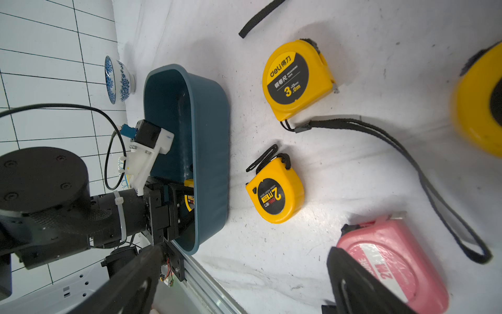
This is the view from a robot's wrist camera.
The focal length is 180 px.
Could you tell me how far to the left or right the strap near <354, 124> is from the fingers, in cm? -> 8.4 to the right
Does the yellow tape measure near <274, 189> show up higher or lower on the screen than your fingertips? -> Higher
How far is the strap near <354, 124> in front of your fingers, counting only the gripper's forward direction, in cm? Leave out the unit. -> 6.9
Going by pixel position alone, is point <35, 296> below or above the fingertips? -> Below
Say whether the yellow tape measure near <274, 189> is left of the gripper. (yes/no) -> No
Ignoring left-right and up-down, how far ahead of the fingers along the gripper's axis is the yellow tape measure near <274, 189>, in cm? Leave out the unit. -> 8.3
